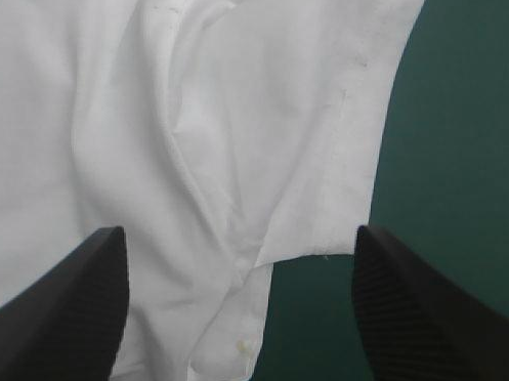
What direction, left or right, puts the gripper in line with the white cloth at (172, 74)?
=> Left.
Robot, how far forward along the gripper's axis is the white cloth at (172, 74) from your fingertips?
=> 0.106 m.
